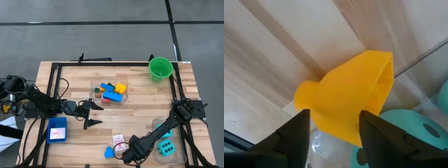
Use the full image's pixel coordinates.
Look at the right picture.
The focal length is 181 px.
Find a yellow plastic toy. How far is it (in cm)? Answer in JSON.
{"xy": [347, 93], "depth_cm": 11.9}
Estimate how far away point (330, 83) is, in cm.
13.2
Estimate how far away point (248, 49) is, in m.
0.125
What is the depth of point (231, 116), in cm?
15.8
